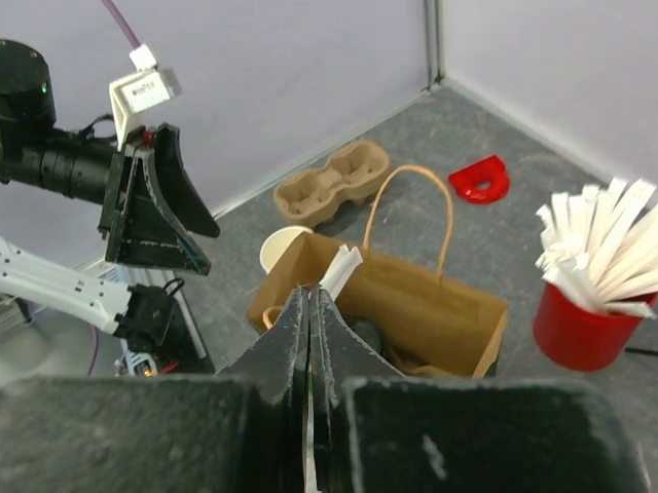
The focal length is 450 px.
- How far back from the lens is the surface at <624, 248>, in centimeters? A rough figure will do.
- Around 48 cm.
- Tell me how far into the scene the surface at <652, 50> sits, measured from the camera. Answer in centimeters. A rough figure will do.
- I'd say 60 cm.
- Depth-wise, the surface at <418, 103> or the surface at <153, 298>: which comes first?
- The surface at <153, 298> is nearer the lens.
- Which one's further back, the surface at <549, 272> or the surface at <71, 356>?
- the surface at <71, 356>
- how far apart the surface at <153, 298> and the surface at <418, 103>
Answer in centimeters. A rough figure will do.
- Best guess: 68 cm.
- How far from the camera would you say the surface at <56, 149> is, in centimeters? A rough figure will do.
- That's 36 cm.
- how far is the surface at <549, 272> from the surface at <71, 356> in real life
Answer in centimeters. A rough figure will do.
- Just about 78 cm.
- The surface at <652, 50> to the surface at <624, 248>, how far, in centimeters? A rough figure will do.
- About 31 cm apart.
